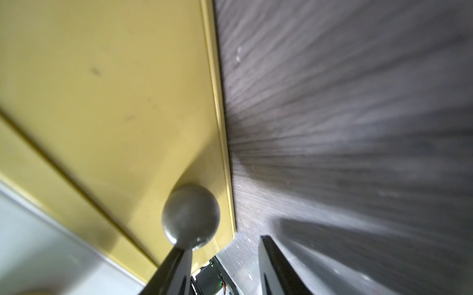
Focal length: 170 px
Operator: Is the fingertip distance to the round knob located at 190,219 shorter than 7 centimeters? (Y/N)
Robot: Y.
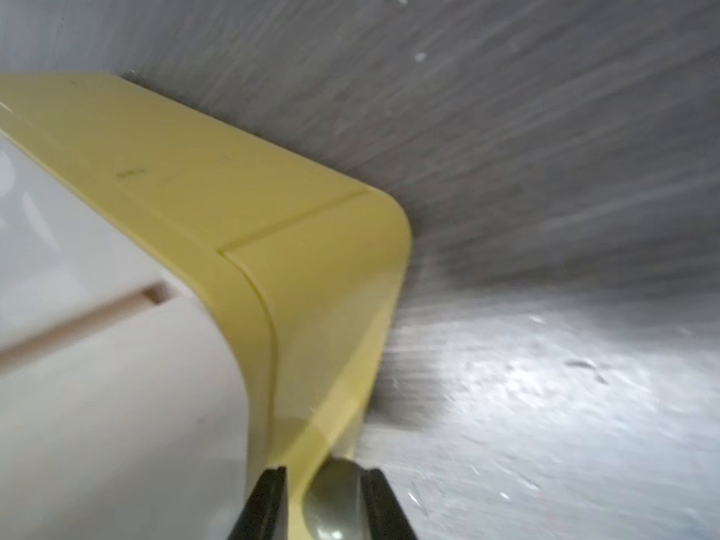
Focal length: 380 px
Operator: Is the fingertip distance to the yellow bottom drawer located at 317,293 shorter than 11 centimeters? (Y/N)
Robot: Y.
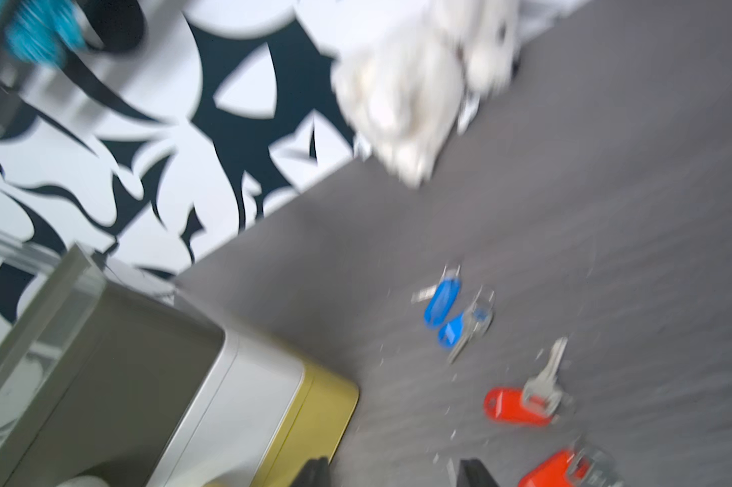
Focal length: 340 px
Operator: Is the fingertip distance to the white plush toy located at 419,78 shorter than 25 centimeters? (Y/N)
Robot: N.
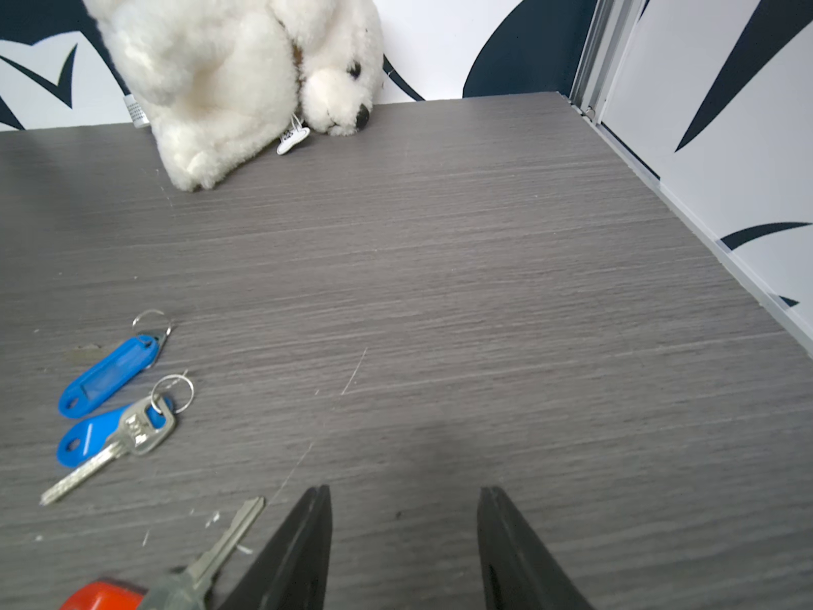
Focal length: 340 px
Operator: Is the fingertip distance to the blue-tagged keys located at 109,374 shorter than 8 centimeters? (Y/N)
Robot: N.
